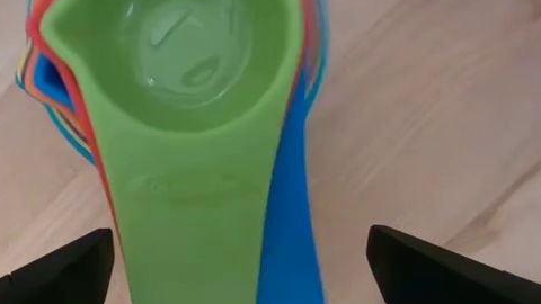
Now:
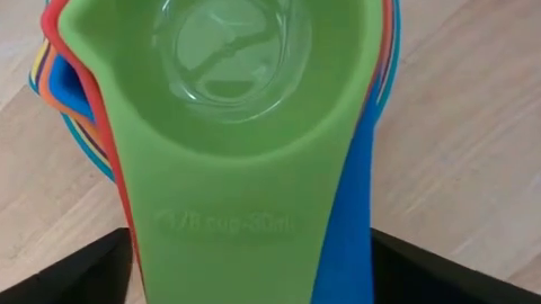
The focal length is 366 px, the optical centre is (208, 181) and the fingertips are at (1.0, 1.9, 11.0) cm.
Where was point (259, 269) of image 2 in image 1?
[215, 225]
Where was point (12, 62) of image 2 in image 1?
out of view
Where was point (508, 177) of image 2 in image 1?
[440, 154]
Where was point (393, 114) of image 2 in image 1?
[337, 104]
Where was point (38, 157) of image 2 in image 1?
[23, 153]
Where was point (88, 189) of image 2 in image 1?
[70, 180]
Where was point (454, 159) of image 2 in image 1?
[393, 141]
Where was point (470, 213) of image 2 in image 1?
[410, 188]
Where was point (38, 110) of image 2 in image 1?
[20, 111]
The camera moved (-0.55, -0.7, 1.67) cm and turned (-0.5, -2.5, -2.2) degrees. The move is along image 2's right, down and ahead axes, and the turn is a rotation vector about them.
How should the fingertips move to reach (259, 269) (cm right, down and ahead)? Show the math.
In image 1: (215, 225)
Lens distortion: small
With the camera's turn undone = (215, 225) rotated by (0.5, 2.5, 2.2) degrees = (229, 222)
Shift in y = 222 - 269 = -47 px
Pixels from centre = 222 - 181 = 41 px
Depth = (focal length · move down - pixels from centre · move ahead) / shift = (366 · (-0.7) - 41 · 1.67) / (-47) = (-256.2 - 68.47) / (-47) = -324.67 / (-47) = 6.9 cm
Right of the camera = (x - centre x) · depth / focal length = (259 - 208) · 6.9 / 366 = 1.0 cm
Down from the camera = (y - centre y) · depth / focal length = (269 - 181) · 6.9 / 366 = 1.7 cm
Offset = (right, down, depth) - fingertips = (1.0, 1.7, 6.9) - (1.0, 1.9, 11.0) = (0.0, -0.2, -4.1) cm
Between the fingers? maybe
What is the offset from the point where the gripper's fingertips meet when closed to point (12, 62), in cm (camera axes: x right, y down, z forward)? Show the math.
In image 1: out of view, so can't triangulate
Depth ≈ 14.2 cm
Right of the camera = (x - centre x) · depth / focal length = (12 - 208) · 14.2 / 366 = -7.6 cm
Down from the camera = (y - centre y) · depth / focal length = (62 - 181) · 14.2 / 366 = -4.6 cm
Offset = (right, down, depth) - fingertips = (-7.6, -4.6, 14.2) - (1.0, 1.9, 11.0) = (-8.6, -6.5, 3.2) cm
Between the fingers? no
